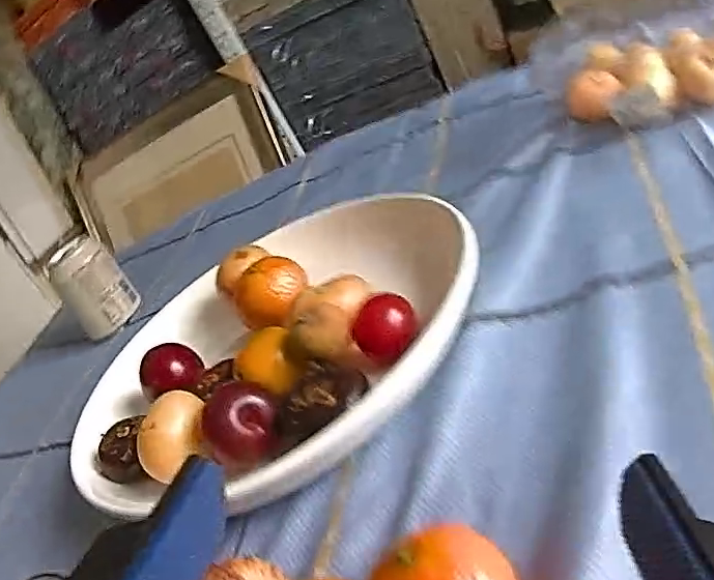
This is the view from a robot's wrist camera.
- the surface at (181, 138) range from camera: 146.4 cm
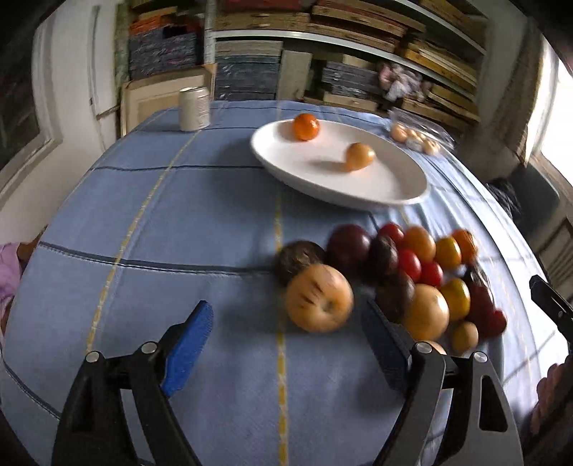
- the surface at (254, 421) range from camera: 10.2 cm
